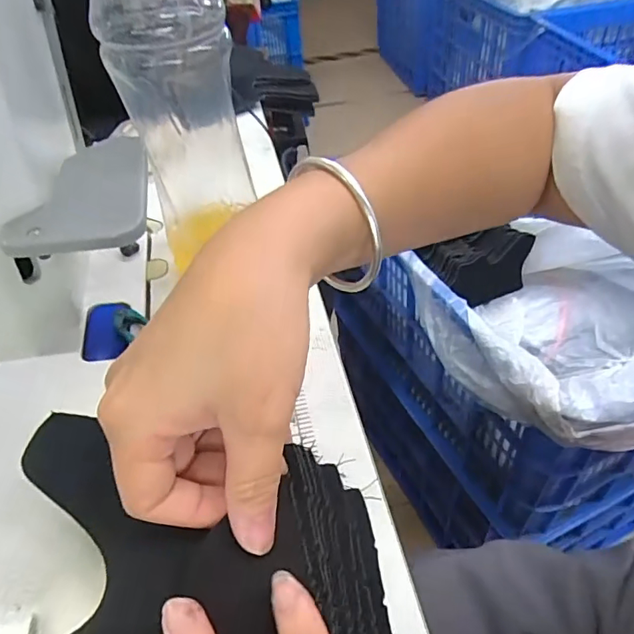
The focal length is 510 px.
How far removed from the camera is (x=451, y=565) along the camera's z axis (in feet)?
1.200

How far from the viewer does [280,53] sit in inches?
82.09

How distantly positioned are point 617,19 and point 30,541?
6.612 ft

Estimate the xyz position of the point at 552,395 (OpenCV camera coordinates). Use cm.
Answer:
(22.5, 7.5, 48.4)

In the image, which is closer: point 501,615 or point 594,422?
point 501,615

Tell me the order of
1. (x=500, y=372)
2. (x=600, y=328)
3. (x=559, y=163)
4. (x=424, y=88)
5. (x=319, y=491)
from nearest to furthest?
(x=319, y=491) < (x=559, y=163) < (x=500, y=372) < (x=600, y=328) < (x=424, y=88)

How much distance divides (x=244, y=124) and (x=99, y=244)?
0.307 metres

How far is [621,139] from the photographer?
9.16 inches

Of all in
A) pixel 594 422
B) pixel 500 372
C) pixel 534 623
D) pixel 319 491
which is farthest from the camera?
pixel 500 372

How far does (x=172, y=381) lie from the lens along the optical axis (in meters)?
0.163

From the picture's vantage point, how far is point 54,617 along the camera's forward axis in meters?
0.214

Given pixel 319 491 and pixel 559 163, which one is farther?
pixel 559 163

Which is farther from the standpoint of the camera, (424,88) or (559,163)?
(424,88)

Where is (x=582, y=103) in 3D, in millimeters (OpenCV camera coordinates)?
(129, -104, 249)

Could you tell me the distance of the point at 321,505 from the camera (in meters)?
0.221

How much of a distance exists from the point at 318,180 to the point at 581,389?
16.02 inches

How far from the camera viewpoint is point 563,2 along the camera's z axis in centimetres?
157.6

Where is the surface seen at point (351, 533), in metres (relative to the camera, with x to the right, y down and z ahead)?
(0.016, 0.098, 0.229)

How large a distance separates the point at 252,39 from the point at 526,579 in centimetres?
199.2

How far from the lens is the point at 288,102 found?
70.8 cm

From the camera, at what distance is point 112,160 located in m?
0.314

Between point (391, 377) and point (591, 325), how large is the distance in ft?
1.076

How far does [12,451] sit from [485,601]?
30.6 cm
